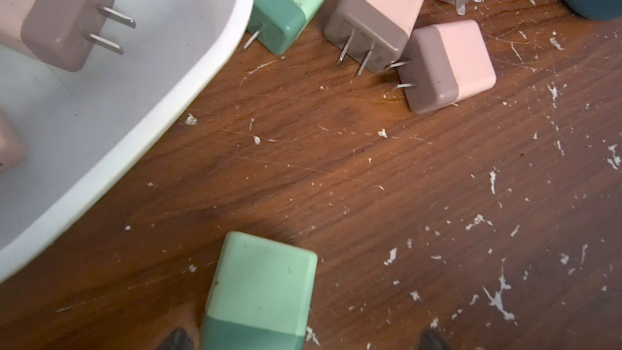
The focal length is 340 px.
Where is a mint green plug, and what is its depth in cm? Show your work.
Location: (260, 301)
Edge pixels: (205, 309), (306, 335)
Span in the image = sqrt((306 - 205)**2 + (335 - 309)**2) = 104 px
Physical span ~ 4.2 cm
Depth = focal length * physical span / span in the image = 340 * 4.2 / 104 = 13.7 cm
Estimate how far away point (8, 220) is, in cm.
13.5
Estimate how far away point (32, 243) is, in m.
0.087
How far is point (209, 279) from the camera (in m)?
0.157
